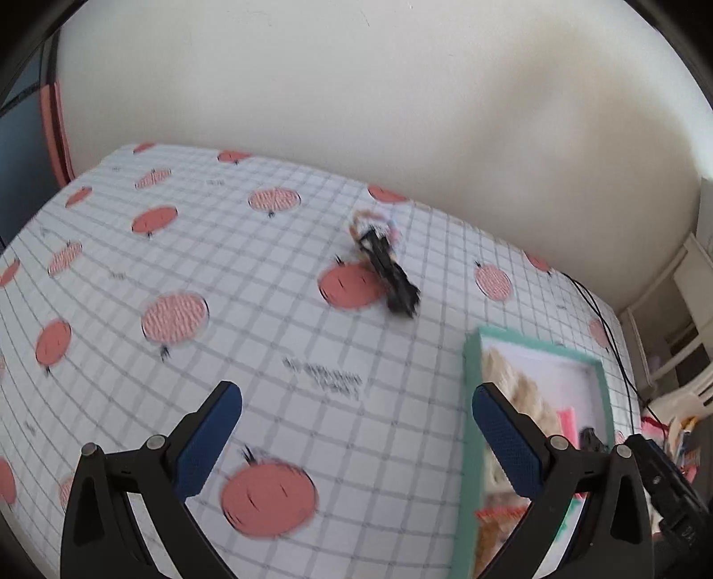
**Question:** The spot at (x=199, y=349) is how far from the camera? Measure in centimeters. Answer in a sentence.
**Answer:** The spot at (x=199, y=349) appears at a camera distance of 20.6 centimeters.

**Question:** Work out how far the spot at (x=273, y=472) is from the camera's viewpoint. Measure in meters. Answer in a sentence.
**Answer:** The spot at (x=273, y=472) is at a depth of 0.164 meters.

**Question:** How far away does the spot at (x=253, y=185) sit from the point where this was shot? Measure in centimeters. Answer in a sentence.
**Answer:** The z-distance from the camera to the spot at (x=253, y=185) is 35.8 centimeters.

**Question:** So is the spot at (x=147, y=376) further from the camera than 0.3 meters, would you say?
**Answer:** No

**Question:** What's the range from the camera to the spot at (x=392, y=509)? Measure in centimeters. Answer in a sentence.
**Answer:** Looking through the camera, the spot at (x=392, y=509) is about 16.2 centimeters away.

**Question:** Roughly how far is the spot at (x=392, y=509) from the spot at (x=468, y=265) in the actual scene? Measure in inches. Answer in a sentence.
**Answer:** The distance of the spot at (x=392, y=509) from the spot at (x=468, y=265) is about 11.8 inches.

